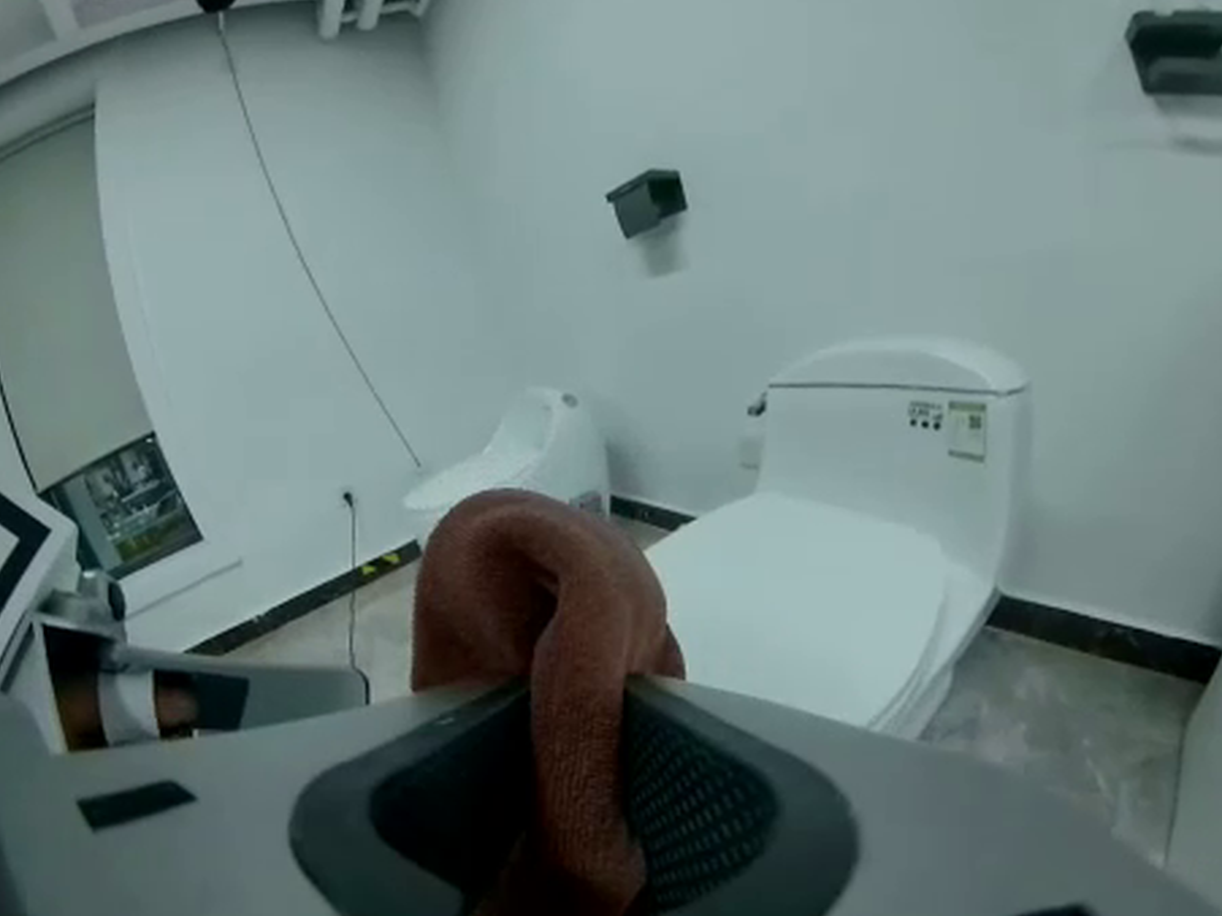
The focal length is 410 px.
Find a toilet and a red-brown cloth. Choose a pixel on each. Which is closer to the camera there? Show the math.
Toilet: at (545, 448), depth ≈ 118.2 cm
Red-brown cloth: at (532, 589), depth ≈ 10.6 cm
Comparison: 10.6 < 118.2
Closer to the camera: red-brown cloth
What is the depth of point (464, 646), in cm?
10.8
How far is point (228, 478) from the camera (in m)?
1.370
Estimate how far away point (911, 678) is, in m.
0.280
